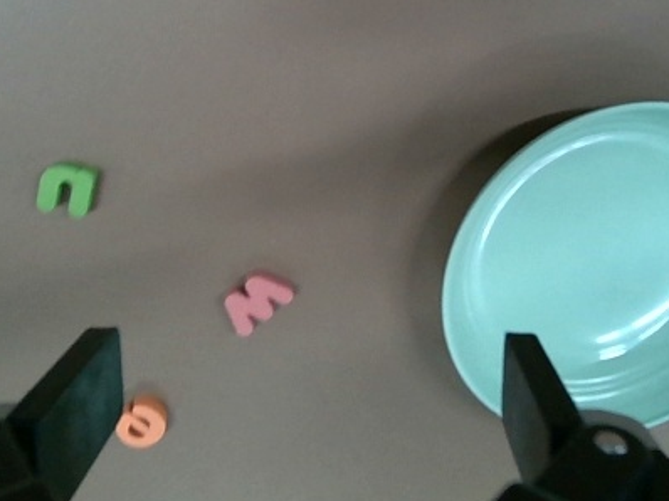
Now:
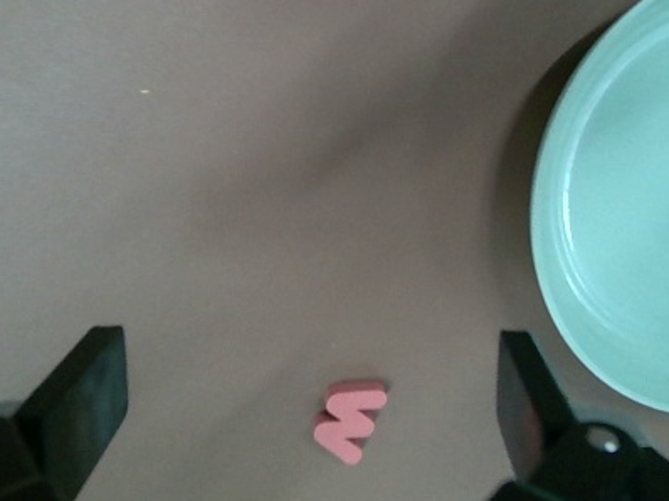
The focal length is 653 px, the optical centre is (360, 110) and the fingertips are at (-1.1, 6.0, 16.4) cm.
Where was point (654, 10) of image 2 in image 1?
[609, 119]
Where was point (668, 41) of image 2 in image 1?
[609, 145]
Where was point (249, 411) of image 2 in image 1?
[186, 259]
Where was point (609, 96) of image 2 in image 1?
[548, 168]
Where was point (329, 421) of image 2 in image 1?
[241, 295]
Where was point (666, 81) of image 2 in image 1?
[593, 174]
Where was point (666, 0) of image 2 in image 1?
[621, 116]
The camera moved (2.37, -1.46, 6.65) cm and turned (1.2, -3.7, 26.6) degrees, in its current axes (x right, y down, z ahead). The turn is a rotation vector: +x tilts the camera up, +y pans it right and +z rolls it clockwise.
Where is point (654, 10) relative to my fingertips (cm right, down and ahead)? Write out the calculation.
Match in image 1: (609, 119)
Lens distortion: small, but the shift is too small to rely on once the turn is undone
Depth ≈ 25.0 cm
Right of the camera = (x - centre x) · depth / focal length = (654 - 360) · 25.0 / 653 = 11.3 cm
Down from the camera = (y - centre y) · depth / focal length = (10 - 110) · 25.0 / 653 = -3.8 cm
Offset = (right, down, depth) - fingertips = (11.3, -3.8, 25.0) - (-1.1, 6.0, 16.4) = (12.4, -9.8, 8.6) cm
Would closing now pinch that exact spot? no
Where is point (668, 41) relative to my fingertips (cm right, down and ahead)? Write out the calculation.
Match in image 1: (609, 145)
Lens distortion: small, but the shift is too small to rely on once the turn is undone
Depth ≈ 26.3 cm
Right of the camera = (x - centre x) · depth / focal length = (668 - 360) · 26.3 / 653 = 12.4 cm
Down from the camera = (y - centre y) · depth / focal length = (41 - 110) · 26.3 / 653 = -2.8 cm
Offset = (right, down, depth) - fingertips = (12.4, -2.8, 26.3) - (-1.1, 6.0, 16.4) = (13.5, -8.8, 9.9) cm
Would closing now pinch that exact spot? no
